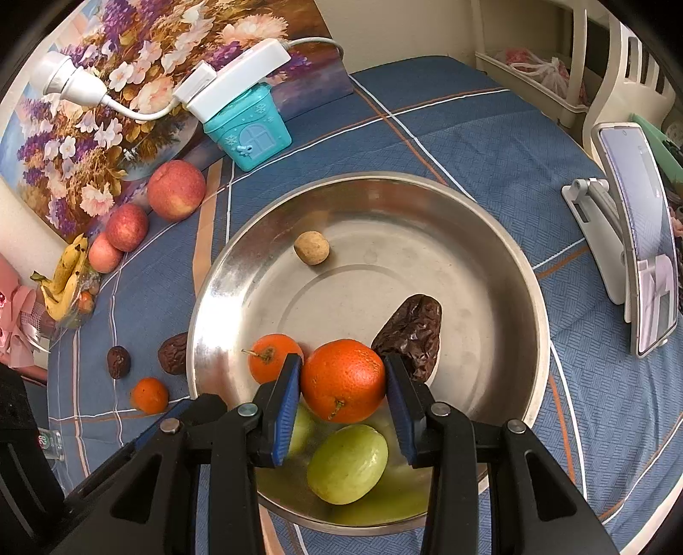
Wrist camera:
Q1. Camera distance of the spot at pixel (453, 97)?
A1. Estimated at 228 millimeters.

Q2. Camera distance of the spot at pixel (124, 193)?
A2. Estimated at 291 millimeters.

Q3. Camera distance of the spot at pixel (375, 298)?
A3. Estimated at 174 millimeters.

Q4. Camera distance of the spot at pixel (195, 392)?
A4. Estimated at 154 millimeters.

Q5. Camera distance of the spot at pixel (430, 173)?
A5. Estimated at 195 millimeters.

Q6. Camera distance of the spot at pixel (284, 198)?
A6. Estimated at 186 millimeters.

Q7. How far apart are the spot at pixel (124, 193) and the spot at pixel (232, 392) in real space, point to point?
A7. It comes to 375 millimeters.

